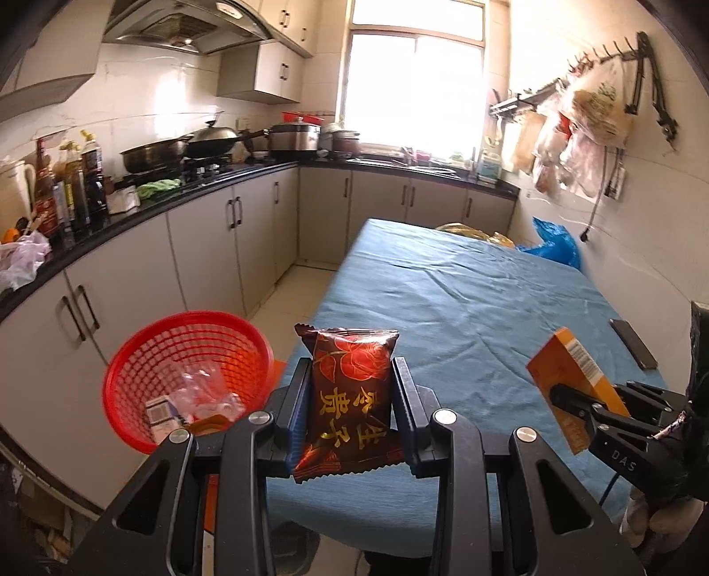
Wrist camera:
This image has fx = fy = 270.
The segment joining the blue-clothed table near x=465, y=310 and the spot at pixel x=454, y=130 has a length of 2.050 m.
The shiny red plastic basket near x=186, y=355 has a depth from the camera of 0.325 m.
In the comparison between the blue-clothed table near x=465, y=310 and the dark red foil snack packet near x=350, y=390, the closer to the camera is the dark red foil snack packet.
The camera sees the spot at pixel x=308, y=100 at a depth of 1.826 m.
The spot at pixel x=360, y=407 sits 0.098 m from the camera.
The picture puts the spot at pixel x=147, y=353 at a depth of 0.275 m.
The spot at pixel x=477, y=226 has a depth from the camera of 1.590 m.
